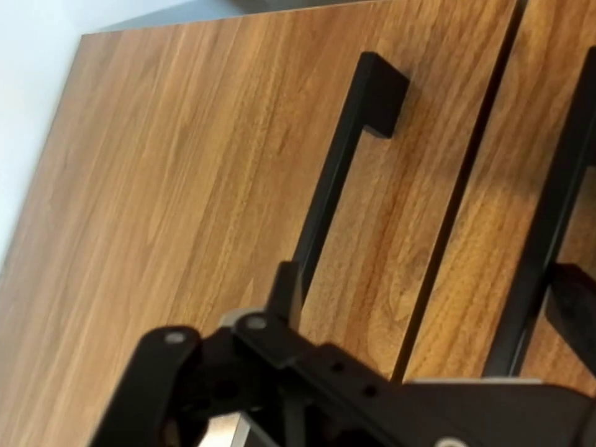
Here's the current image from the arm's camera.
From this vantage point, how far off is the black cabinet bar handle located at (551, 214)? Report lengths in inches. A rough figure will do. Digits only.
6
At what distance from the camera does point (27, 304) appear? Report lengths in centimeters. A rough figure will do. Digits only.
55
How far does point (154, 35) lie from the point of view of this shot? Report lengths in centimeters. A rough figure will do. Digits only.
48
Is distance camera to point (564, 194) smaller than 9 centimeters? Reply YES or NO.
NO
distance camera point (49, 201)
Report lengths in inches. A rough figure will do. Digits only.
23
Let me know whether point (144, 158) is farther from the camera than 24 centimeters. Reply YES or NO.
YES
